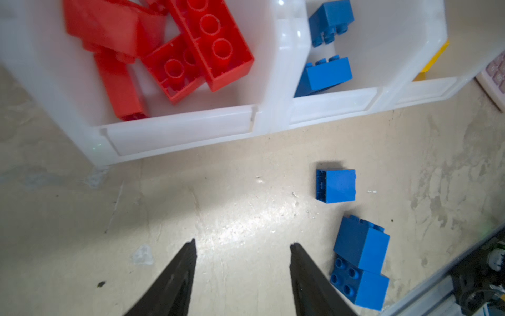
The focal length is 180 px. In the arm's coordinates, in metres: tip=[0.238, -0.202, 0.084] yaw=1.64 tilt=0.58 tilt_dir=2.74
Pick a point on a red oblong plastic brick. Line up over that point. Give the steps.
Red oblong plastic brick: pixel (204, 20)
Going straight down, the gripper lands at: (220, 216)
Gap right in the picture ≈ -0.020 m
Gap up in the picture ≈ 0.132 m
Picture right, in the arm's axes = (cos(yaw), sin(yaw)) = (cos(1.64), sin(1.64)) = (-0.069, 0.998)
Picture up, in the arm's axes = (-sin(yaw), cos(yaw)) = (-0.998, -0.069)
Move = gap right × picture right + gap up × picture up = -0.020 × (-0.069, 0.998) + 0.132 × (-0.998, -0.069) = (-0.130, -0.029) m
Goal = tip + move = (0.238, -0.202) + (-0.130, -0.029) = (0.108, -0.231) m
Length of the move = √((-0.130)² + (-0.029)²) = 0.133 m
Lined up before the move (within 0.02 m)? 0.133 ≥ 0.02, so no
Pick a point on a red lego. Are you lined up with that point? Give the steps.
Red lego: pixel (128, 108)
Going straight down, the gripper lands at: (220, 216)
Gap right in the picture ≈ -0.065 m
Gap up in the picture ≈ 0.080 m
Picture right, in the arm's axes = (cos(yaw), sin(yaw)) = (cos(1.64), sin(1.64)) = (-0.069, 0.998)
Picture up, in the arm's axes = (-sin(yaw), cos(yaw)) = (-0.998, -0.069)
Move = gap right × picture right + gap up × picture up = -0.065 × (-0.069, 0.998) + 0.080 × (-0.998, -0.069) = (-0.075, -0.070) m
Goal = tip + move = (0.238, -0.202) + (-0.075, -0.070) = (0.163, -0.272) m
Length of the move = √((-0.075)² + (-0.070)²) = 0.103 m
Lined up (within 0.02 m)? 0.103 ≥ 0.02, so no
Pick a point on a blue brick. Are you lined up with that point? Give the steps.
Blue brick: pixel (362, 242)
Going straight down, the gripper lands at: (220, 216)
Gap right in the picture ≈ 0.137 m
Gap up in the picture ≈ -0.029 m
Picture right, in the arm's axes = (cos(yaw), sin(yaw)) = (cos(1.64), sin(1.64)) = (-0.069, 0.998)
Picture up, in the arm's axes = (-sin(yaw), cos(yaw)) = (-0.998, -0.069)
Move = gap right × picture right + gap up × picture up = 0.137 × (-0.069, 0.998) + (-0.029) × (-0.998, -0.069) = (0.019, 0.139) m
Goal = tip + move = (0.238, -0.202) + (0.019, 0.139) = (0.257, -0.063) m
Length of the move = √(0.019² + 0.139²) = 0.140 m
Lined up (within 0.02 m)? 0.140 ≥ 0.02, so no
